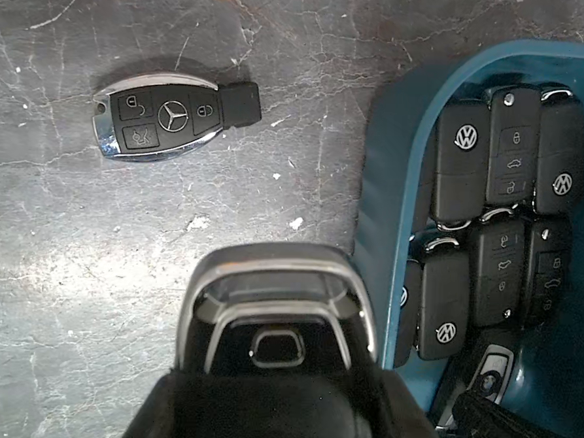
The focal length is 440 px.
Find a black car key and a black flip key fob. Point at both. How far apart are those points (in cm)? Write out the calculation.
Black car key: at (561, 138), depth ≈ 25.0 cm
Black flip key fob: at (465, 116), depth ≈ 23.0 cm
Gap in the image plane ≈ 6.4 cm
Depth gap = 25.0 − 23.0 = 2.0 cm
Distance = √(gap in the image plane² + depth gap²) = √(6.4² + 2.0²) = 6.7 cm
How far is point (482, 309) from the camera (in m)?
0.258
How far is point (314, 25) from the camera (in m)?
0.218
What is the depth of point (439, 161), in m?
0.232
